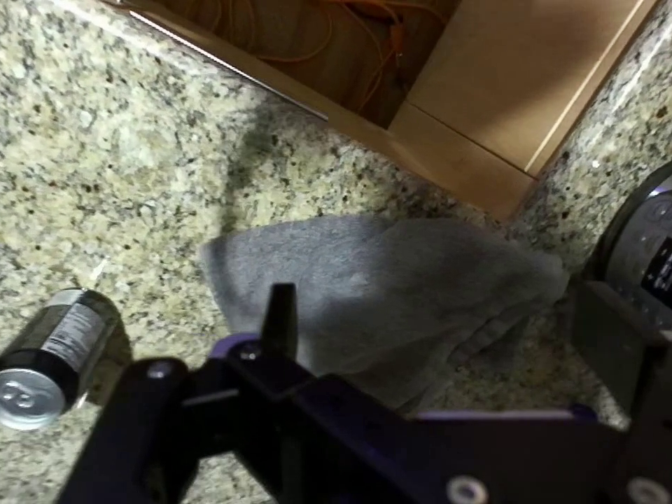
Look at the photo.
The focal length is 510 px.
<question>Estimate the camera's range to pixel [84, 364]. In centimetres, please.</question>
<answer>40.4</answer>
<question>Pixel [620, 44] — depth? In centimetres, please.</question>
<answer>52.8</answer>
<question>between pixel [218, 128] and pixel [500, 83] which is further from camera</question>
<answer>pixel [500, 83]</answer>
<question>How much distance separates the camera from pixel [12, 56]? In centimetres, please.</question>
<answer>39.5</answer>
<question>For this image, determine the depth of pixel [205, 462]. In centimetres, please.</question>
<answer>57.0</answer>
<question>How much distance separates the camera from pixel [589, 111]? In centimetres, please.</question>
<answer>47.8</answer>
